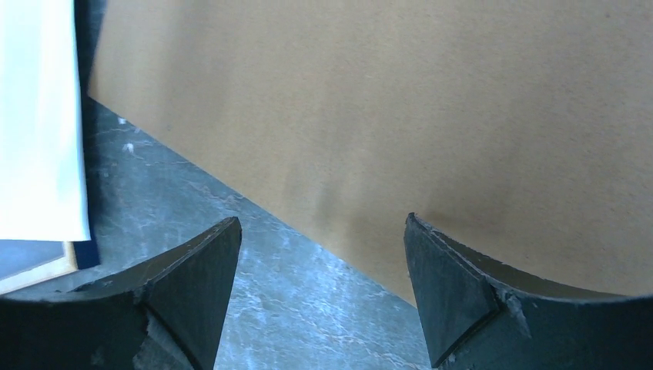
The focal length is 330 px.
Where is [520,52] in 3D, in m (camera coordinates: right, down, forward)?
(0.081, -0.055, 0.137)

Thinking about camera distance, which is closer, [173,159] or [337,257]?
[337,257]

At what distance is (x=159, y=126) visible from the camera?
24.4 cm

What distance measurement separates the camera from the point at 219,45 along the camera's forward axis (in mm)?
216

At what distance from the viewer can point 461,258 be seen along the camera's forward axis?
0.09m

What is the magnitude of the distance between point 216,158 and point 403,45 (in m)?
0.13

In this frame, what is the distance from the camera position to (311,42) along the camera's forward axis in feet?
0.60

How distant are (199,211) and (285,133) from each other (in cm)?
9.1

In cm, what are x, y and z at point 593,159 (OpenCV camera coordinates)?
(10.4, -1.0, 12.7)

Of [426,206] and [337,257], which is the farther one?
[337,257]

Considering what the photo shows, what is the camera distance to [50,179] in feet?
0.98

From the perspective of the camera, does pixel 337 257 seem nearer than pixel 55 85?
Yes

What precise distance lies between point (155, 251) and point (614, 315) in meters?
0.28

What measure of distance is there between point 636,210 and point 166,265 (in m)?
0.16

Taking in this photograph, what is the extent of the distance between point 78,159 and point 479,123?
308mm

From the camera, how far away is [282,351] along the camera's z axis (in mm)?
202

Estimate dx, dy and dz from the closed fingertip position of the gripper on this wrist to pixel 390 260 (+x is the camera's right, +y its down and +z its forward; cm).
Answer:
(3.4, 2.0, 1.6)

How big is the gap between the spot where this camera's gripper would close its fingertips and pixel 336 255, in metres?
0.04

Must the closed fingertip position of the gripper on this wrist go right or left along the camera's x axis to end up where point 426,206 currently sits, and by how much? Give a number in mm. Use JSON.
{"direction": "right", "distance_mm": 49}

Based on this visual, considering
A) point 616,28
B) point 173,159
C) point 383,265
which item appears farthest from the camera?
point 173,159

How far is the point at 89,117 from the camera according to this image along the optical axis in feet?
0.97

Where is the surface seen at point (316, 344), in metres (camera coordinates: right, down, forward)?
(-0.005, 0.091, 0.191)

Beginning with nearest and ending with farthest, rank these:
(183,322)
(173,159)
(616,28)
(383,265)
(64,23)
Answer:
(183,322)
(616,28)
(383,265)
(173,159)
(64,23)

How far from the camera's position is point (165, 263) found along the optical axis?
91mm

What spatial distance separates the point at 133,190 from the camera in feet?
0.88

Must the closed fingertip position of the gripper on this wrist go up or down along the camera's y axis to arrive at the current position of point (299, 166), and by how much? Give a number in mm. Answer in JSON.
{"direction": "up", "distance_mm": 28}

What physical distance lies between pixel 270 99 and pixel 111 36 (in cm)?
17.6
